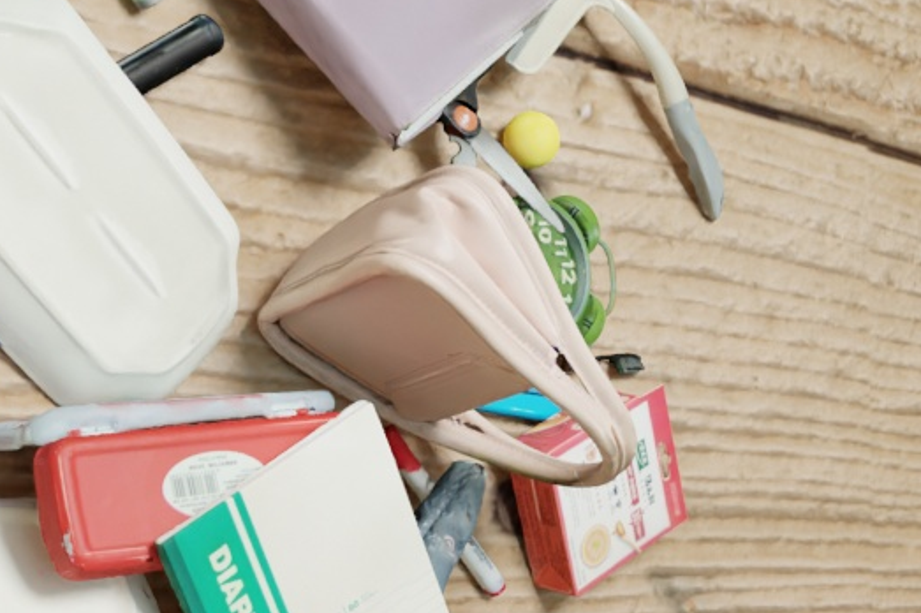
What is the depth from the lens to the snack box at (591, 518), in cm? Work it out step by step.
Edges: (547, 422), (583, 592)
Physical size across the line of sight ≈ 12.4 cm
Apparent size = √((583 - 547)² + (592 - 422)²) = 174 px
Focal length ≈ 1620 px
Distance = focal length × physical size / apparent size = 1620 × 12.4 / 174 = 115.4 cm
